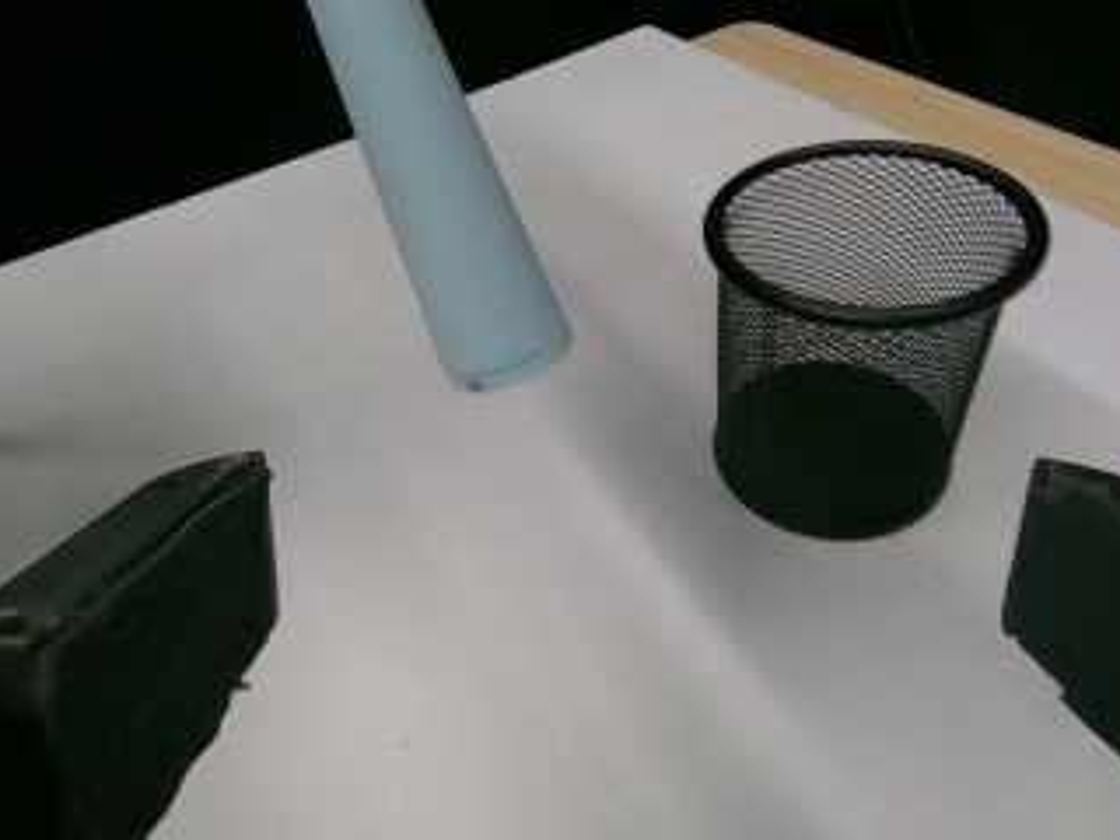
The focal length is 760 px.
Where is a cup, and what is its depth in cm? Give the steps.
Location: (876, 236)
Opposite edges: (757, 512), (913, 145)
Apparent size = √((913 - 757)² + (512 - 145)²) = 399 px
Actual size ≈ 12.4 cm
Depth = focal length × actual size / apparent size = 760 × 12.4 / 399 = 23.6 cm
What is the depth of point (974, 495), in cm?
25.7
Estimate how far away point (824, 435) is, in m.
0.224
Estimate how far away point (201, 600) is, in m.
0.075
